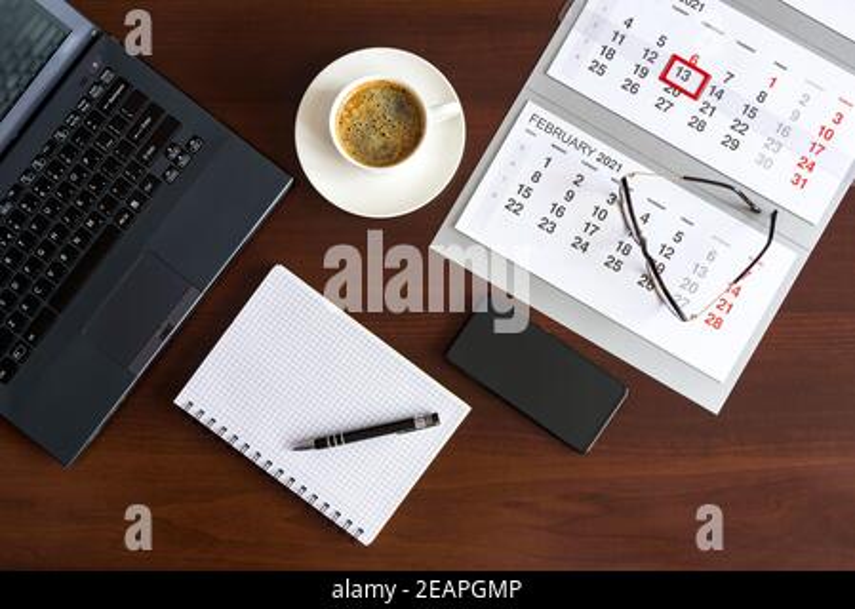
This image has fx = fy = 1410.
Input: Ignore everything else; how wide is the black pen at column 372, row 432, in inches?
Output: It's about 0.4 in across.
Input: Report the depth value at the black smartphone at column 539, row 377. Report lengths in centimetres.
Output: I'd say 125.3 cm.
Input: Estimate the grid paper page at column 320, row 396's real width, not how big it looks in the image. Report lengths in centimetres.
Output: Roughly 15.1 cm.
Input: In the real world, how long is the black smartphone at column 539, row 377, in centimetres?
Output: I'd guess 15.3 cm.
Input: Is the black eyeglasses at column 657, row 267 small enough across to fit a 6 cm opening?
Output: no
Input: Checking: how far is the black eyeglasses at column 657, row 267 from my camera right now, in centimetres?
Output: 126.3 cm or so.
